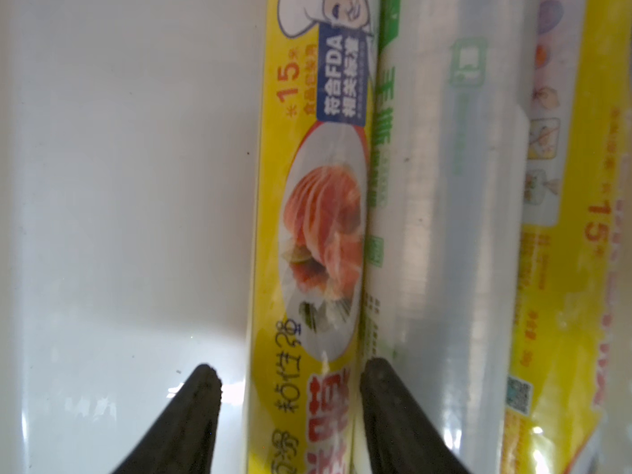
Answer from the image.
Q1. Measure the sideways offset of the shallow white plastic basket seen at (57, 75) from the jaws. Measure in m. Answer in a sentence.
A1. The horizontal offset in the image from the tool tip to the shallow white plastic basket seen at (57, 75) is 0.093 meters to the left.

Q2. How far forward, along the gripper's axis, is the shallow white plastic basket seen at (57, 75) from the tips of the jaws, in m? Answer in a sentence.
A2. Depth-wise, along the approach, the shallow white plastic basket seen at (57, 75) lies in front of the fingers by 0.068 meters.

